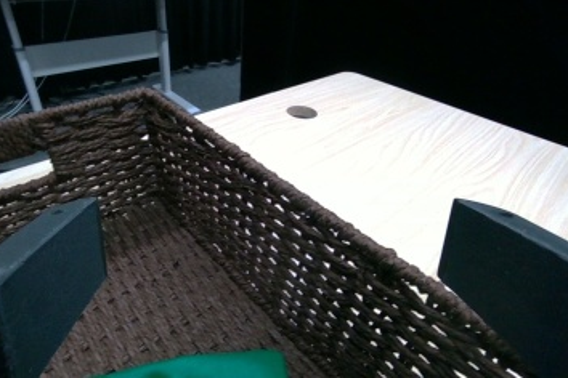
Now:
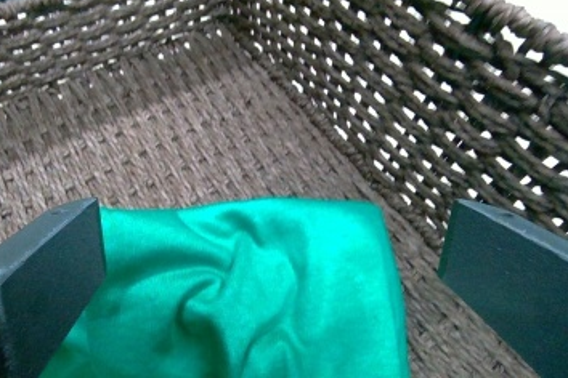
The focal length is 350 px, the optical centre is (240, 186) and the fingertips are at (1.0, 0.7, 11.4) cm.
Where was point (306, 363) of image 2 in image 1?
out of view
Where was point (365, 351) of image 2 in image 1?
out of view
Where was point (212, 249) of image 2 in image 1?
out of view
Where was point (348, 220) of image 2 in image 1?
[252, 370]
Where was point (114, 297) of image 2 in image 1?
out of view
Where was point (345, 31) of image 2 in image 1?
[243, 200]
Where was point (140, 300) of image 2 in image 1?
out of view
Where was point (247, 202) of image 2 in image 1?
[168, 362]
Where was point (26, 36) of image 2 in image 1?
out of view
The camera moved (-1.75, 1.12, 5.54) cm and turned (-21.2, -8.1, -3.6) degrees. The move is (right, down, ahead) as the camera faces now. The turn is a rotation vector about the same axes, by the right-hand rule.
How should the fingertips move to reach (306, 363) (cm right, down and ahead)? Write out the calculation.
Match in image 1: out of view, so can't triangulate
Estimated depth: about 12.4 cm
Right of the camera = (x - centre x) * depth / focal length = (306 - 240) * 12.4 / 350 = 2.3 cm
Down from the camera = (y - centre y) * depth / focal length = (363 - 186) * 12.4 / 350 = 6.3 cm
Offset = (right, down, depth) - fingertips = (2.3, 6.3, 12.4) - (1.0, 0.7, 11.4) = (1.3, 5.6, 1.0) cm
Between the fingers? no
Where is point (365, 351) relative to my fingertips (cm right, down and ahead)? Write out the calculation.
Match in image 1: out of view, so can't triangulate
Estimated depth: about 12.5 cm
Right of the camera = (x - centre x) * depth / focal length = (365 - 240) * 12.5 / 350 = 4.5 cm
Down from the camera = (y - centre y) * depth / focal length = (351 - 186) * 12.5 / 350 = 5.9 cm
Offset = (right, down, depth) - fingertips = (4.5, 5.9, 12.5) - (1.0, 0.7, 11.4) = (3.5, 5.2, 1.1) cm
Between the fingers? no
